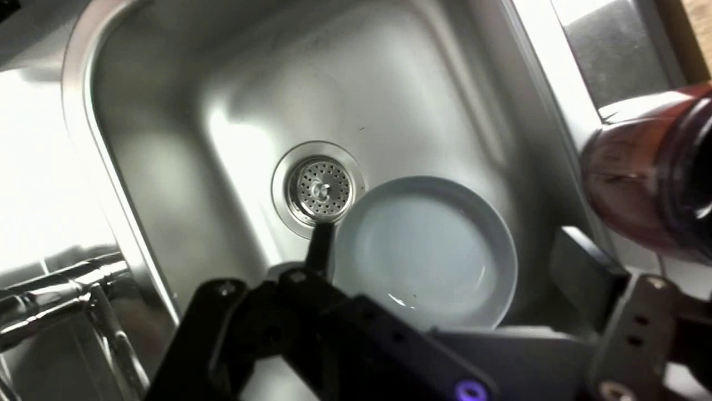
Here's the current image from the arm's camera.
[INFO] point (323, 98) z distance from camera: 463 mm.
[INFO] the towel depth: Towel not found.
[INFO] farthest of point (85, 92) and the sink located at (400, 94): The sink located at (400, 94).
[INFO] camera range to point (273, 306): 112 mm.
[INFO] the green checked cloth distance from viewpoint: Not visible.
